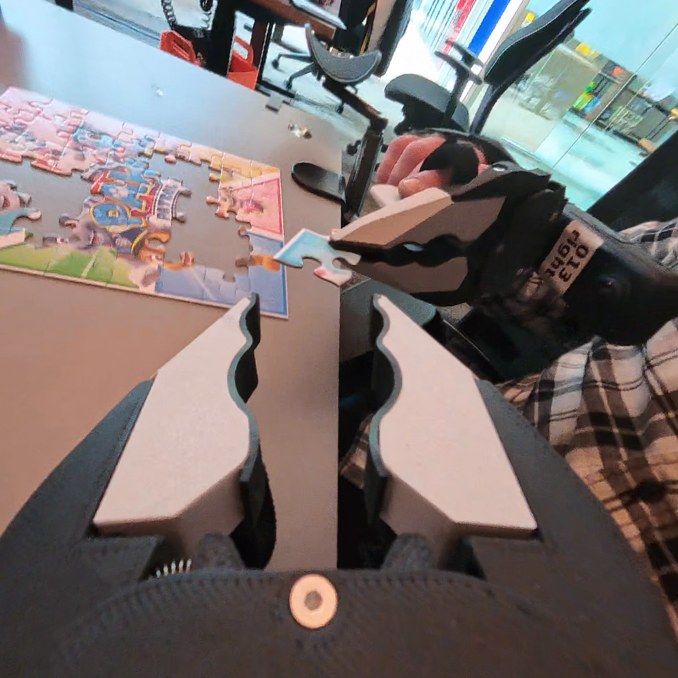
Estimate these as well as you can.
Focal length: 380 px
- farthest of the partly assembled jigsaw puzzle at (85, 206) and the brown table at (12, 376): The partly assembled jigsaw puzzle
